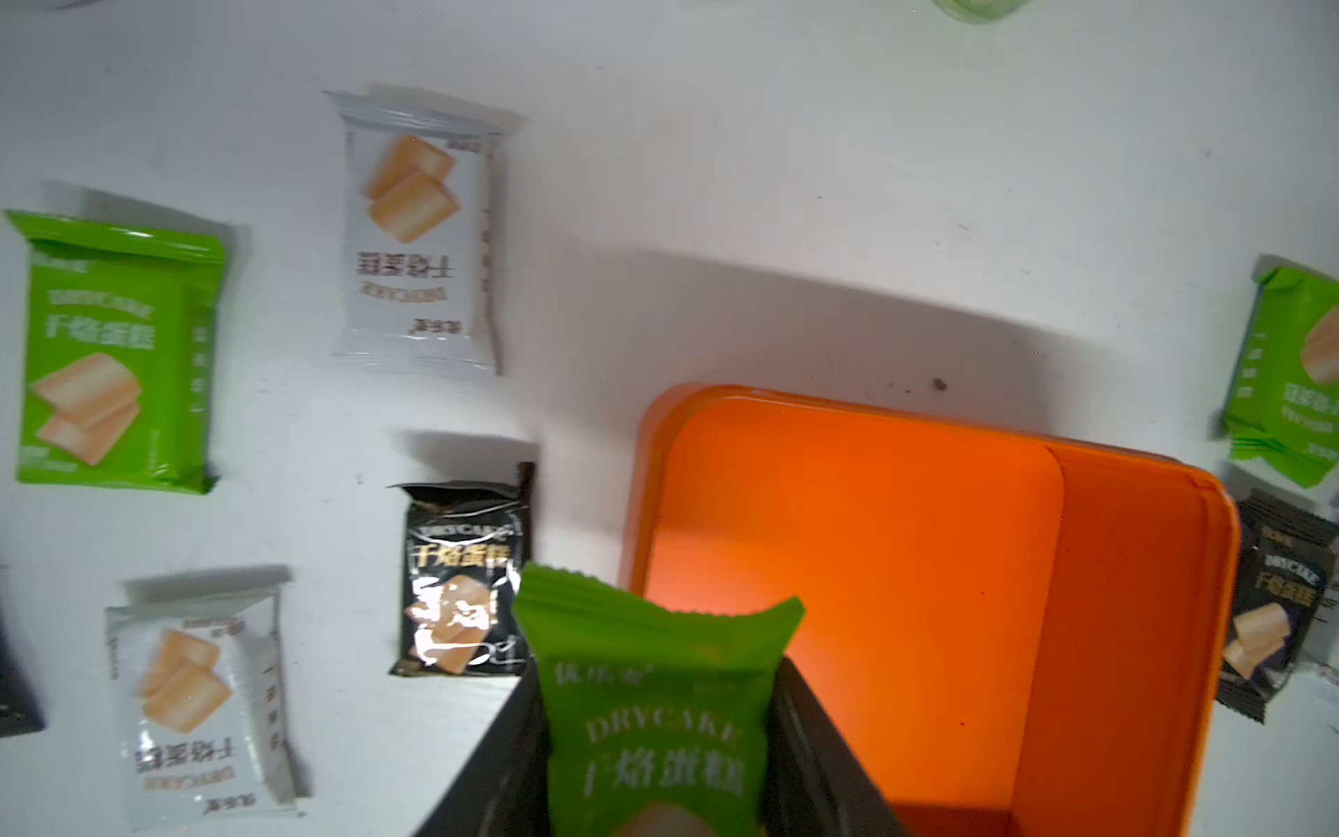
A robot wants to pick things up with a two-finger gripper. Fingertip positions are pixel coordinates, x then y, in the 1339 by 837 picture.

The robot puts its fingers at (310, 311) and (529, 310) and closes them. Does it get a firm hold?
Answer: Yes

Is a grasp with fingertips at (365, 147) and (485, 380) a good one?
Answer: No

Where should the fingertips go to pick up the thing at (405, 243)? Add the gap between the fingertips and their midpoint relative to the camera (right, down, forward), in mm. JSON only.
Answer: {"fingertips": [[326, 227], [523, 241]], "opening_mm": 67, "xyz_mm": [-84, -58, 167]}

